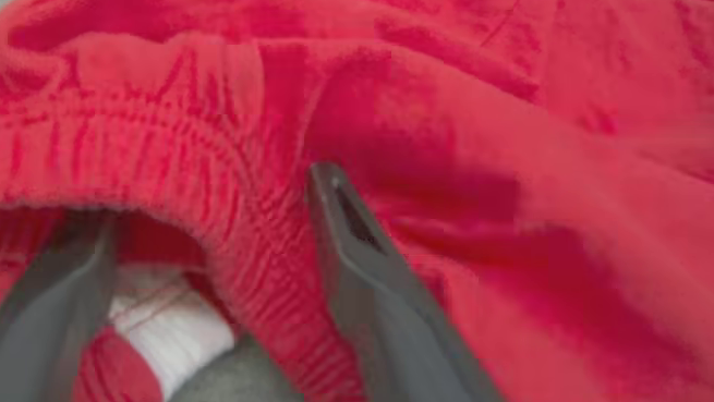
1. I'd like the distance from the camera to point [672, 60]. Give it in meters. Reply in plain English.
Point [672, 60] is at a depth of 0.200 metres.
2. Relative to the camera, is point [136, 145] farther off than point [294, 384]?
Nope
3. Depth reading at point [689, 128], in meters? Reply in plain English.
Judging by eye, point [689, 128] is 0.182 metres from the camera.
